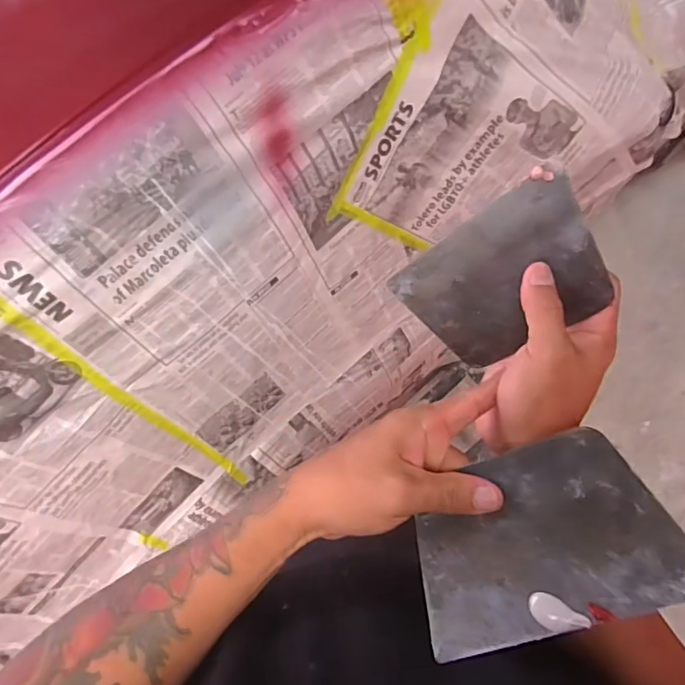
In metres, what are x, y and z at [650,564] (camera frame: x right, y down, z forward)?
(0.152, 0.110, 0.255)

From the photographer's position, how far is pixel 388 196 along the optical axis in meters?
0.799

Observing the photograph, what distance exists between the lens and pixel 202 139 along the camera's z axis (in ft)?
1.994

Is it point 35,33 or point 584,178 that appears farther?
point 35,33

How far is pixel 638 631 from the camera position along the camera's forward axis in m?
0.311

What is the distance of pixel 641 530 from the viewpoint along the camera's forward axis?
0.862ft

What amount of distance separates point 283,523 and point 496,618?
12.7cm

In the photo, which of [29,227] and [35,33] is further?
[35,33]

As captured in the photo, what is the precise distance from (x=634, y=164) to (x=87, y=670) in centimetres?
110.3

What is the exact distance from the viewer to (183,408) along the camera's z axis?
0.777 meters

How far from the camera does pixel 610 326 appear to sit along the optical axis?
0.324 m

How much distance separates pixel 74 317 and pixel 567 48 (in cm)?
80.0

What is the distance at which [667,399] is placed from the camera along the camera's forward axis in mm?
1725

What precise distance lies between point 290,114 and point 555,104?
1.416 ft

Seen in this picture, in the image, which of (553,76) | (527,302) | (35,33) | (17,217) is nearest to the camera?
(527,302)

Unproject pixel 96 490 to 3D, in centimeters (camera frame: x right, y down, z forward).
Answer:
(-36.5, 22.1, 76.6)

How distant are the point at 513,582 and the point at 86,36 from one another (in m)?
1.783

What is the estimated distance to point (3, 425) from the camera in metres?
0.627

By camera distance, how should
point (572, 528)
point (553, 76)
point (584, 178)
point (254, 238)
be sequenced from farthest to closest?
1. point (584, 178)
2. point (553, 76)
3. point (254, 238)
4. point (572, 528)

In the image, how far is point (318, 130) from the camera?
2.226ft

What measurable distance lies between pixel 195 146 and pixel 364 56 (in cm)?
24.3

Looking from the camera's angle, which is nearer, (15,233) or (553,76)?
(15,233)

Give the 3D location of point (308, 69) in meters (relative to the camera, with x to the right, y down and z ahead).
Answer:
(-0.040, -0.324, 0.636)
